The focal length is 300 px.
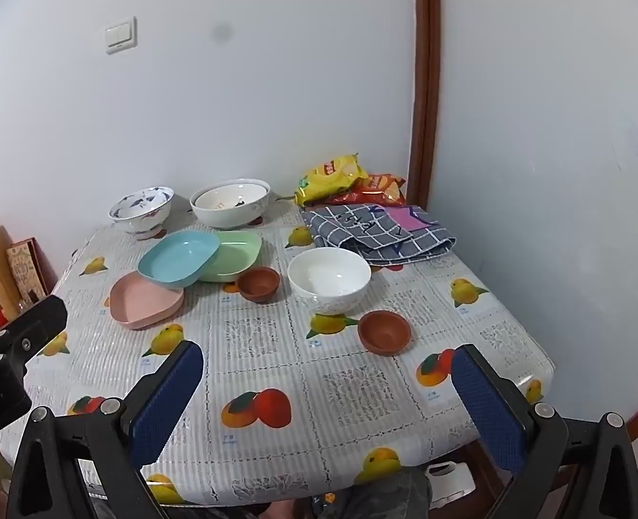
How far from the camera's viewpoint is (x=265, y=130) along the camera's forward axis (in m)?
0.700

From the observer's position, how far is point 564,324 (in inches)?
15.62

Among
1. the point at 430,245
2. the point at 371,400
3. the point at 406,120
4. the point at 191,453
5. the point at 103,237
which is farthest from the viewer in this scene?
the point at 406,120

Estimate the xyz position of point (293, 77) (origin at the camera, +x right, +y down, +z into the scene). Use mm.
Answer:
(-66, -452, 637)

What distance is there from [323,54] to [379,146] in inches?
12.18

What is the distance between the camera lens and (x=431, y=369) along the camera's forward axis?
0.349 meters

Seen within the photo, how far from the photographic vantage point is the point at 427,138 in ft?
2.470

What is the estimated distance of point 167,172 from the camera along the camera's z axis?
0.689 m

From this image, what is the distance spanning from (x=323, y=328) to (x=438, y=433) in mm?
214

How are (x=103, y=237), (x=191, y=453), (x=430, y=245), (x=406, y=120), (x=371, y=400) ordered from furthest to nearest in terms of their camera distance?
(x=406, y=120)
(x=103, y=237)
(x=430, y=245)
(x=371, y=400)
(x=191, y=453)

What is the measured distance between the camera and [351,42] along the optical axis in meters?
0.608

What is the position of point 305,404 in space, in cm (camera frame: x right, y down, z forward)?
(-1.6, 16.8, 31.4)

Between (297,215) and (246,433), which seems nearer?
(246,433)

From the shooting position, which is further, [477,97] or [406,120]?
[406,120]

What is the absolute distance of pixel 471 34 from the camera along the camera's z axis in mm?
470

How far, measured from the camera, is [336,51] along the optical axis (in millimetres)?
616

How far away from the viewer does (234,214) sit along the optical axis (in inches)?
23.84

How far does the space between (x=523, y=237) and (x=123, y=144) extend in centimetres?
96.8

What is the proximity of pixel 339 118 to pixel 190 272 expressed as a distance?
0.546m

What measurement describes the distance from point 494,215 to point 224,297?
0.580m

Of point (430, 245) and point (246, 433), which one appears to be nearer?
point (246, 433)

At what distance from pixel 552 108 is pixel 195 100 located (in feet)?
2.524

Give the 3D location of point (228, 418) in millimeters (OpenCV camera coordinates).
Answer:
(-105, 183, 295)
